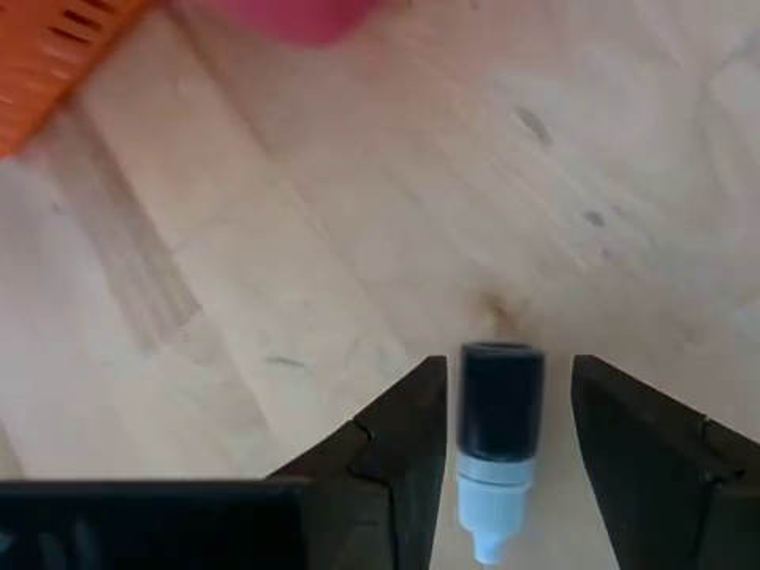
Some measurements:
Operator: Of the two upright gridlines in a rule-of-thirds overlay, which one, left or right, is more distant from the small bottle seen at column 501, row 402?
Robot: left
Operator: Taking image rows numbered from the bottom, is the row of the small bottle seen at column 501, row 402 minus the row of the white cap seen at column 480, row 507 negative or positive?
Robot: positive
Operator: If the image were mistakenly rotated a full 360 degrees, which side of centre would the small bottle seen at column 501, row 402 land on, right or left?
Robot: right
